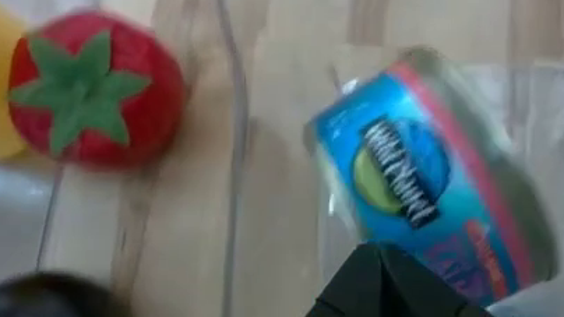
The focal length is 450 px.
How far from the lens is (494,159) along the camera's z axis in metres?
0.106

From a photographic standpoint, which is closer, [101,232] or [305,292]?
[305,292]

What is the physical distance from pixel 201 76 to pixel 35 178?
97 millimetres

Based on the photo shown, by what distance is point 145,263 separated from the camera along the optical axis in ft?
0.697

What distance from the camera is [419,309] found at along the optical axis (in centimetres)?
6.9

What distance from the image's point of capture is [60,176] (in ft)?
0.774

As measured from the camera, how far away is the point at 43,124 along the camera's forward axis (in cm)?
17.8

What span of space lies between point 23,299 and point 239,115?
114mm

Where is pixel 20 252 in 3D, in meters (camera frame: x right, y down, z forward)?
(-0.124, 0.045, 0.229)

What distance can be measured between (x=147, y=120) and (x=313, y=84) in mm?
77

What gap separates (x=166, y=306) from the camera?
0.204 meters

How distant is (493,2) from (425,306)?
7.31 inches

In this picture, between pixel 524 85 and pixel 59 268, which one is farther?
pixel 59 268

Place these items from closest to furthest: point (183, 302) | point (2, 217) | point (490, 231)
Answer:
1. point (490, 231)
2. point (183, 302)
3. point (2, 217)

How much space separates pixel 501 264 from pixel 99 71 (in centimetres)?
15.3

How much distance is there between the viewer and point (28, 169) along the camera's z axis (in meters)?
0.241

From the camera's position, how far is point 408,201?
109 millimetres

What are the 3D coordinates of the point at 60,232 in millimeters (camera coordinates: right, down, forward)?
(-105, 36, 227)

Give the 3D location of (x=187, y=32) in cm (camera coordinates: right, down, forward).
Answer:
(-4.7, -6.4, 24.3)

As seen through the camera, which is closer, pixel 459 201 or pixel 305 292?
pixel 459 201

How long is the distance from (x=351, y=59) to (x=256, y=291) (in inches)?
4.55

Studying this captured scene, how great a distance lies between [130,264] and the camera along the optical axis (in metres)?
0.214

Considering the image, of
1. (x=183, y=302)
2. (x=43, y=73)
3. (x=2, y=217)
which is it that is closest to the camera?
(x=43, y=73)
